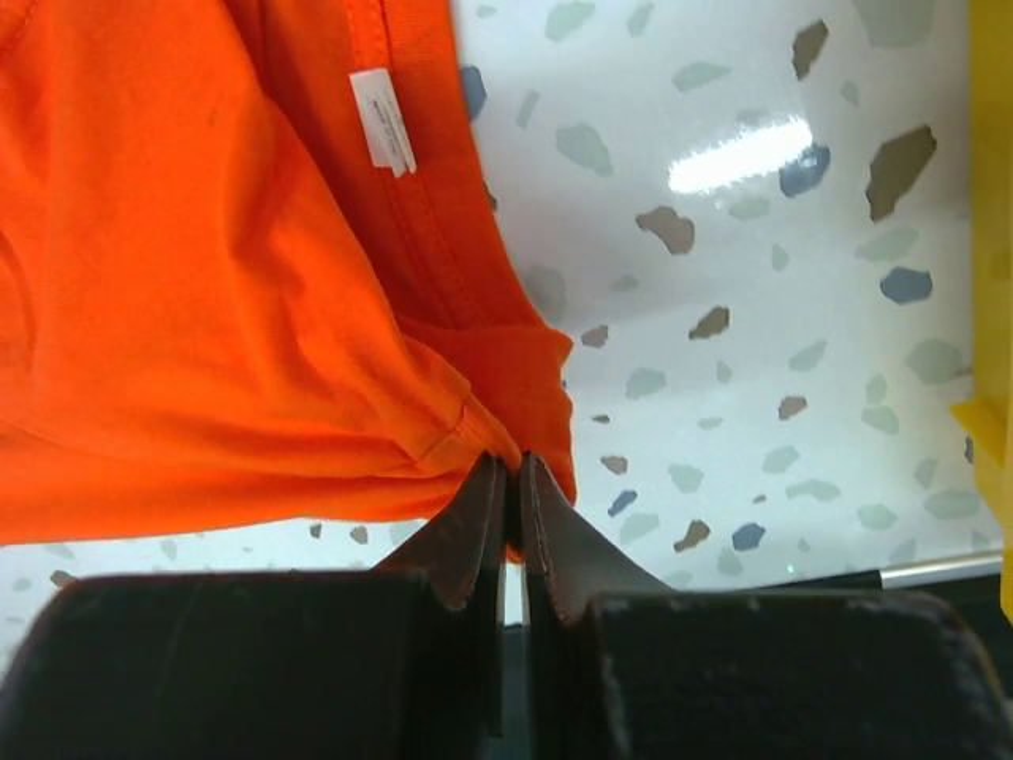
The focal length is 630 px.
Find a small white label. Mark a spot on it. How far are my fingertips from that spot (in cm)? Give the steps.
Where the fingertips would meet: pixel (513, 464), depth: about 14.9 cm
Small white label: pixel (388, 141), depth: about 17.7 cm
Ahead = object depth - fingertip depth = 17.7 - 14.9 = 2.8 cm
Right of the fingertips: about -3.6 cm
Down from the fingertips: about -8.9 cm
Distance = sqrt(ahead^2 + right^2 + down^2) = sqrt(2.8^2 + (-3.6)^2 + (-8.9)^2) = 10.0 cm
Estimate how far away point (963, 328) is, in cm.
19.8
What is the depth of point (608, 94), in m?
0.17
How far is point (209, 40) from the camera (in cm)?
16.5
